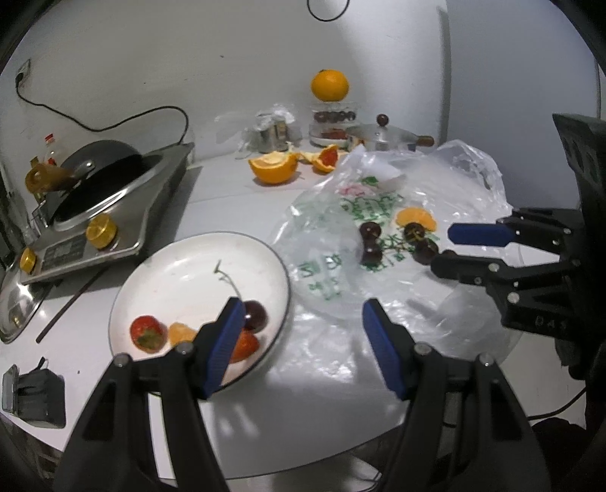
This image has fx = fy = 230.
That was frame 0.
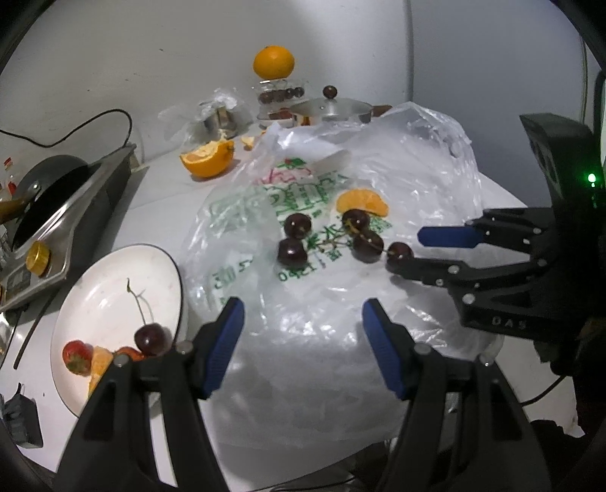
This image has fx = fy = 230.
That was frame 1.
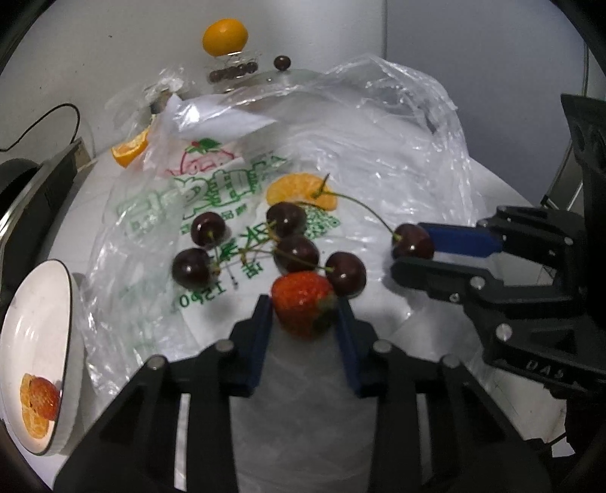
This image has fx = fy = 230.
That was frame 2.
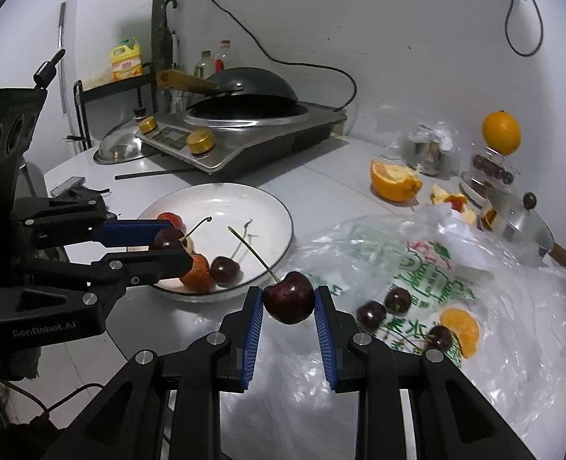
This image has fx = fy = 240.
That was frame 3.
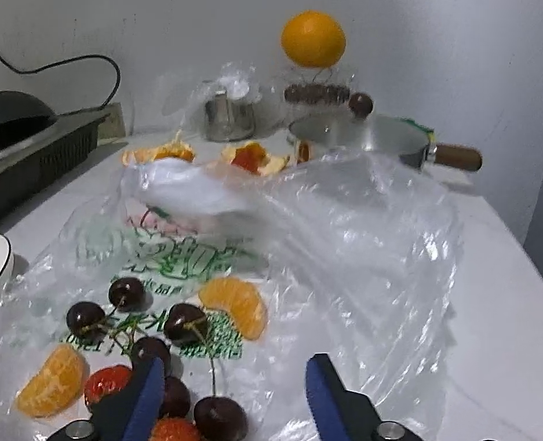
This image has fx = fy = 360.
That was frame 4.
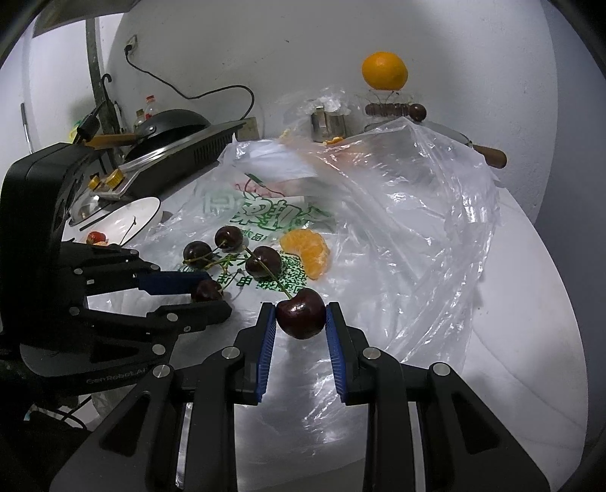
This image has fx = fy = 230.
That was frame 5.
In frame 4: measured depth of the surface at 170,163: 0.249 metres.
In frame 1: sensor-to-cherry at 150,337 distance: 0.131 metres.
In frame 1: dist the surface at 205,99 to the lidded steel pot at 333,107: 0.299 metres.
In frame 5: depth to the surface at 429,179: 0.116 metres.
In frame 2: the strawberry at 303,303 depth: 0.102 metres.
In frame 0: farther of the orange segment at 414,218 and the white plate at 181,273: The orange segment.
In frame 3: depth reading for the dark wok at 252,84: 0.463 metres.
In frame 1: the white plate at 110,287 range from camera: 0.190 metres.
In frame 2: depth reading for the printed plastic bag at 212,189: 0.205 metres.
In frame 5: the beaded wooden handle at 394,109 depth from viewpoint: 0.380 metres.
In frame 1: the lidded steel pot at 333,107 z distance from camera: 0.372 metres.
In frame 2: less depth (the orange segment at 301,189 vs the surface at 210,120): The surface at 210,120.
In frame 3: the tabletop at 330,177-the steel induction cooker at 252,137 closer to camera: The steel induction cooker.
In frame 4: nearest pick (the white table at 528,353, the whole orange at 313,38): The white table.
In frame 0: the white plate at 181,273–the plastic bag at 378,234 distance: 0.233 metres.
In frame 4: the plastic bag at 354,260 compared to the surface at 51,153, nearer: The plastic bag at 354,260.
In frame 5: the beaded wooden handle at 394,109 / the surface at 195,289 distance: 0.462 metres.
